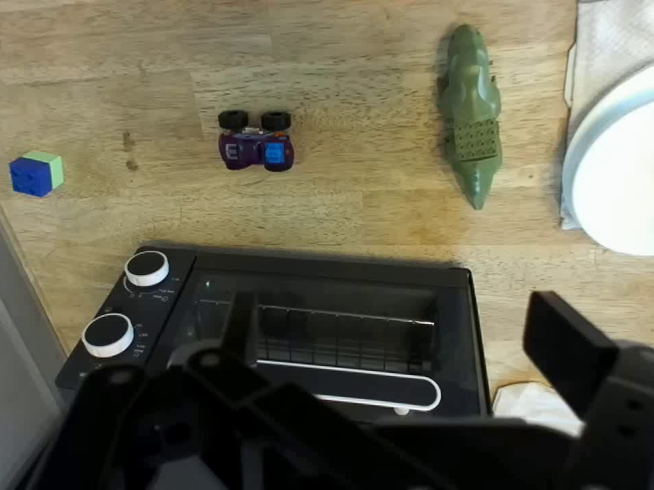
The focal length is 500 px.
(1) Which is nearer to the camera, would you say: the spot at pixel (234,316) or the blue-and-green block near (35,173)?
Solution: spot at pixel (234,316)
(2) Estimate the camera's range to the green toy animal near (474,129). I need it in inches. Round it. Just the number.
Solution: 16
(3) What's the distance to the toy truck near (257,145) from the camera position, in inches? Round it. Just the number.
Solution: 17
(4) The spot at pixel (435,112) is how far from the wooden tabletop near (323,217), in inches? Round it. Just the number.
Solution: 6
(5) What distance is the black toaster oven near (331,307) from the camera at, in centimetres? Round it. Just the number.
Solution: 51
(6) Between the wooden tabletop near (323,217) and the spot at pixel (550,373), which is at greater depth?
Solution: wooden tabletop near (323,217)
